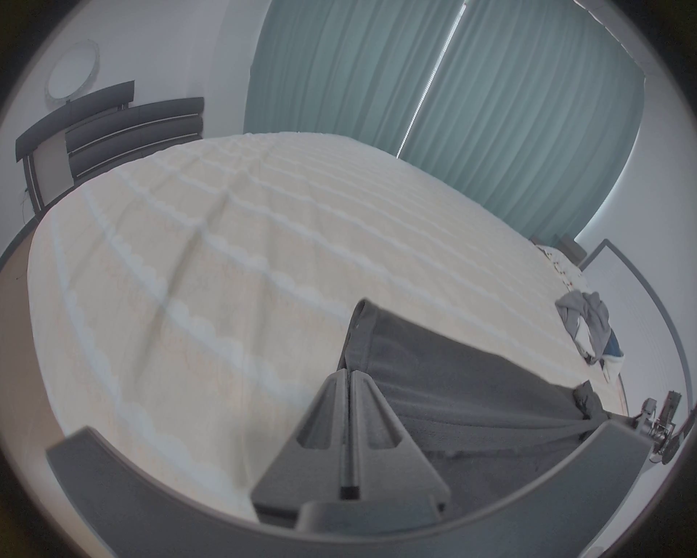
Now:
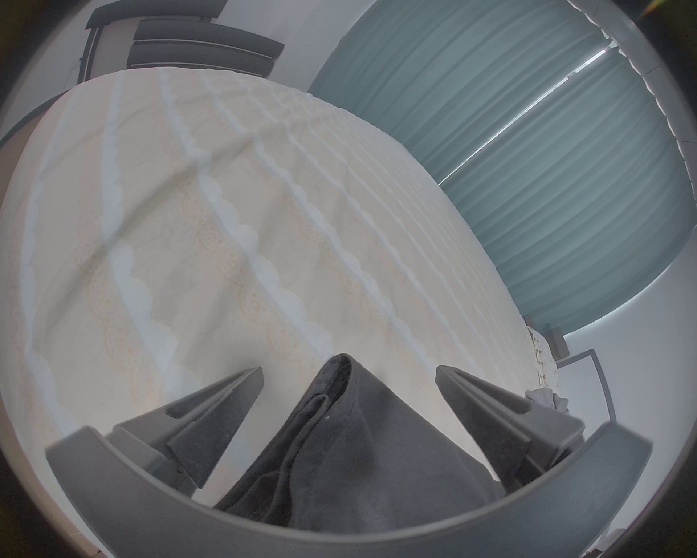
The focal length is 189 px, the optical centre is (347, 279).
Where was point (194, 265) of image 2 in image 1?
[233, 293]
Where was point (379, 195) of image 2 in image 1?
[344, 191]
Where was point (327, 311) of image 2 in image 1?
[337, 289]
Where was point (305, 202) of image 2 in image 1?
[288, 223]
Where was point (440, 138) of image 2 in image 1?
[379, 114]
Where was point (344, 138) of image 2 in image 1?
[295, 158]
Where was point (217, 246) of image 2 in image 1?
[243, 276]
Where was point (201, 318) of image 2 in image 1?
[252, 323]
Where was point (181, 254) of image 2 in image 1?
[220, 290]
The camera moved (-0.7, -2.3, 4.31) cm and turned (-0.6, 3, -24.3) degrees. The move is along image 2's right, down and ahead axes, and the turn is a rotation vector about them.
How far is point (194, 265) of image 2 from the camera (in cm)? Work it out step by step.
Match in image 1: (233, 293)
Lens distortion: too large to triangulate
Depth by eye ≈ 9.3 cm
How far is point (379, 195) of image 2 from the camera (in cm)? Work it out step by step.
Match in image 1: (344, 191)
Lens distortion: small
Corrected for the turn = (344, 191) rotated by (0.6, -3, 24.3) degrees = (371, 193)
Disparity in x = 371 − 379 = -8 px, too small to triangulate
Depth by eye ≈ 29.6 cm
